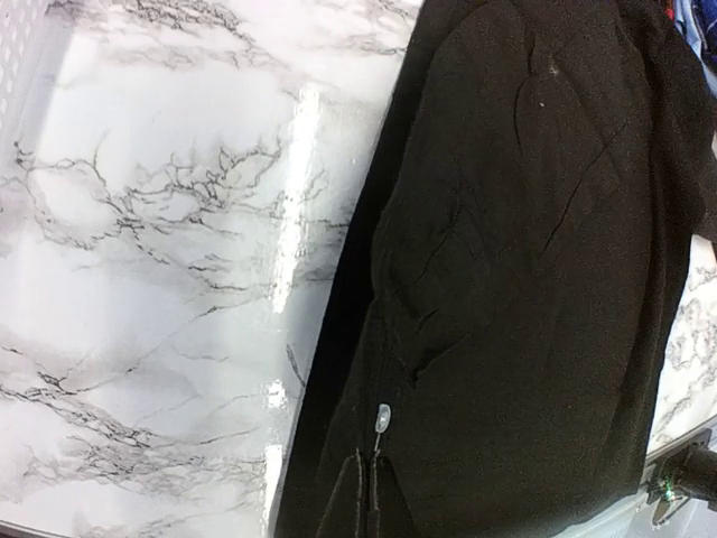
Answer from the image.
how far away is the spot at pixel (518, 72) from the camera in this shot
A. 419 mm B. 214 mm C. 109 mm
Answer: B. 214 mm
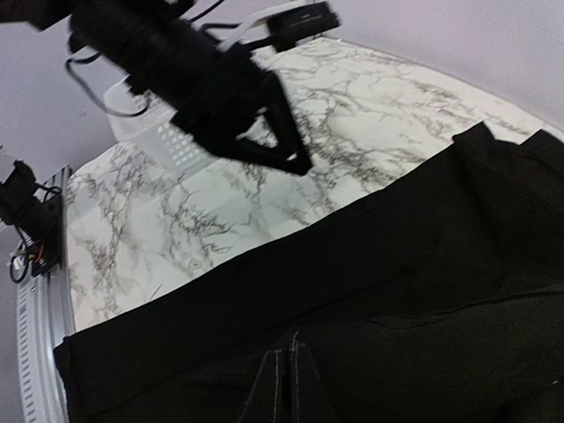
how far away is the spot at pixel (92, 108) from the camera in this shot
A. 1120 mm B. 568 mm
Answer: B. 568 mm
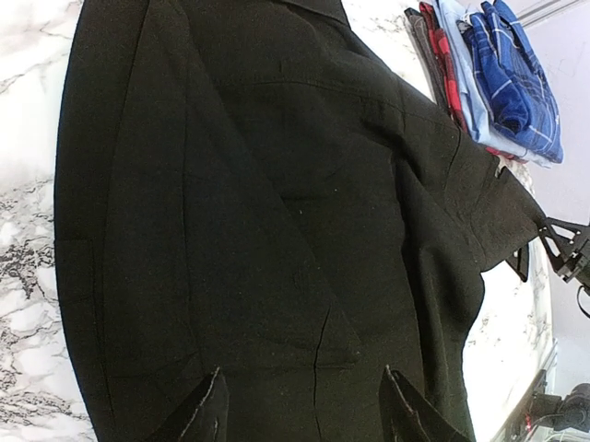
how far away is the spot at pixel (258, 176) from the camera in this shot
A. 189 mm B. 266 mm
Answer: A. 189 mm
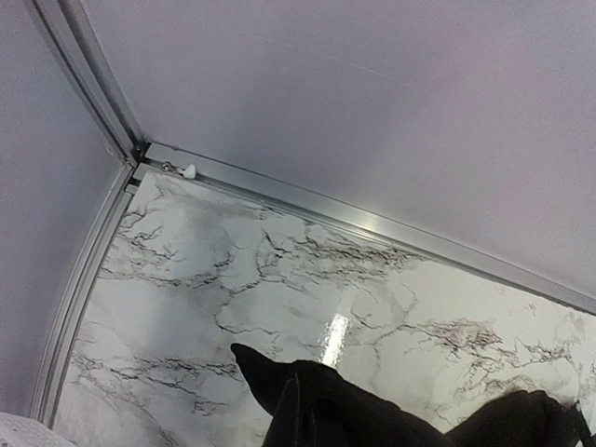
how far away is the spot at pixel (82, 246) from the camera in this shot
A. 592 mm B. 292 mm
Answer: B. 292 mm
